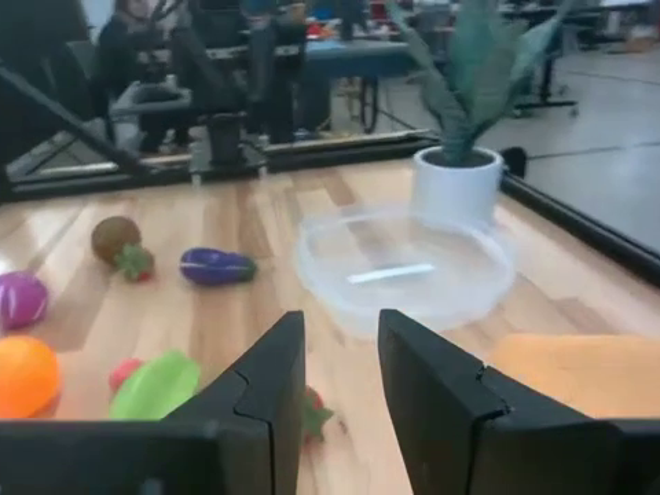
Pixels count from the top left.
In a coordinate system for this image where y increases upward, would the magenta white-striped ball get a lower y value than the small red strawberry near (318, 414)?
no

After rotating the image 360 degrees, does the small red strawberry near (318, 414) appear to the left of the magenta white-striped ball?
no

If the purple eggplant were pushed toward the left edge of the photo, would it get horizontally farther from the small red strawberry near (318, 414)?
yes

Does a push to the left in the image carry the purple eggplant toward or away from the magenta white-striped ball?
toward

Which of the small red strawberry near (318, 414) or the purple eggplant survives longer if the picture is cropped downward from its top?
the small red strawberry

